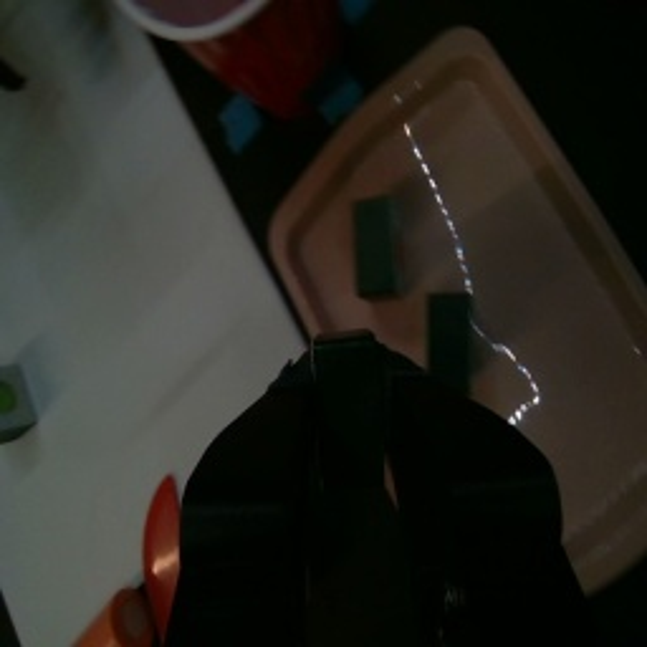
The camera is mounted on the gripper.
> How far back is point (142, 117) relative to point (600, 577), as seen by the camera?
75 millimetres
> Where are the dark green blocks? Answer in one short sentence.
The dark green blocks are in the pinkish tray.
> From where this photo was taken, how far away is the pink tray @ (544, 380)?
208 millimetres
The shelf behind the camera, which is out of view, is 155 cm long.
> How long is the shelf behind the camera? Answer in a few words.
155 cm
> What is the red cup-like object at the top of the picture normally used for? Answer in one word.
Drinking
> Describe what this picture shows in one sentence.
A dark gripper reaches over a dim tabletop with a pinkish tray holding green blocks and a shiny silvery chain, next to a white surface with a few orange and red items and a red cup at the top.
